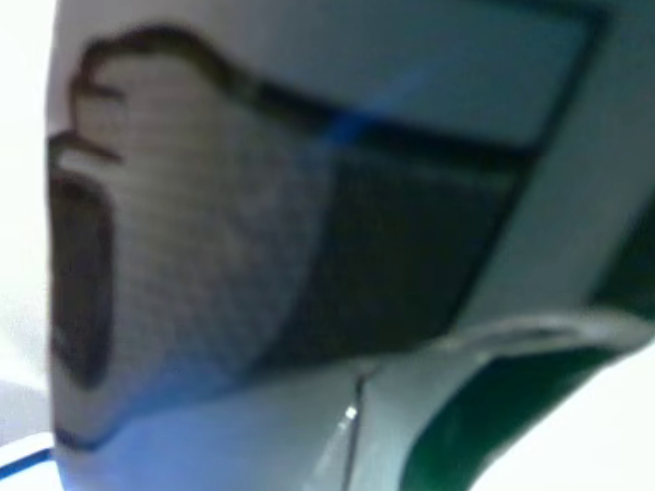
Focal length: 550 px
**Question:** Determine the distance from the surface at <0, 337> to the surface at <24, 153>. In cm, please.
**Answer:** approximately 10.6 cm

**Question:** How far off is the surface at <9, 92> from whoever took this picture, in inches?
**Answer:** approximately 11.1 in

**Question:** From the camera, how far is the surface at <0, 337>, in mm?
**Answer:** approximately 301 mm

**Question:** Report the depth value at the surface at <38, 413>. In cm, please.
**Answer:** approximately 30.1 cm

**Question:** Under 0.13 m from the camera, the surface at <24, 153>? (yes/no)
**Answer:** no

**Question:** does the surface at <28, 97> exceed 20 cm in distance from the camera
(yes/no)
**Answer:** yes

